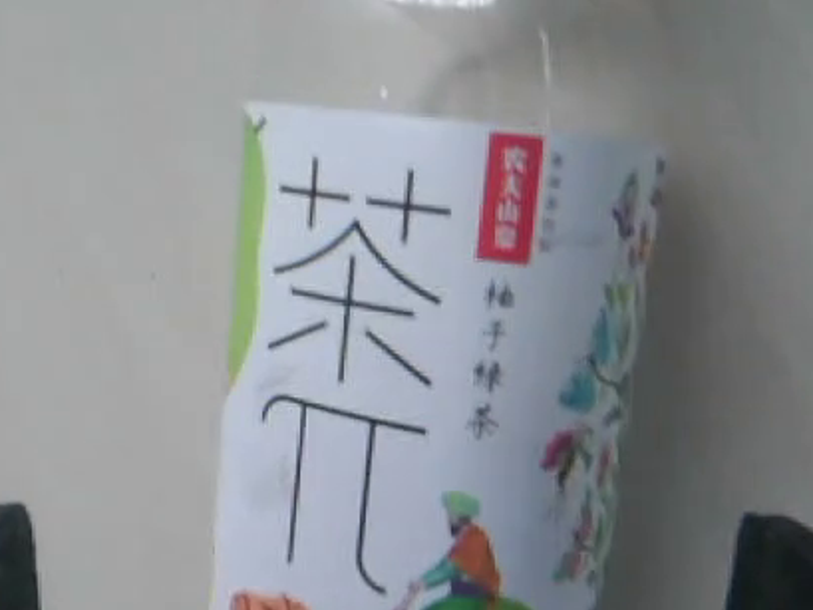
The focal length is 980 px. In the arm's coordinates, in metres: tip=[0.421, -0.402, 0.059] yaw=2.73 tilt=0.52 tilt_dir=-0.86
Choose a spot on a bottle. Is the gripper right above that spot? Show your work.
Bottle: at (428, 485)
Going straight down, the gripper lands at: (450, 536)
Gap right in the image: about -0.003 m
Gap up in the image: about 0.006 m
Image right, in the arm's axes = (cos(yaw), sin(yaw)) = (cos(2.73), sin(2.73)) = (-0.916, 0.400)
Image up, in the arm's axes = (-sin(yaw), cos(yaw)) = (-0.400, -0.916)
Move = gap right * image right + gap up * image up = -0.003 * (-0.916, 0.400) + 0.006 * (-0.400, -0.916) = (0.000, -0.007) m
New position = tip + move = (0.421, -0.402) + (0.000, -0.007) = (0.421, -0.409) m
Length of the move = sqrt(0.000^2 + (-0.007)^2) = 0.007 m
Lined up (within 0.02 m)? 0.007 < 0.02, so yes
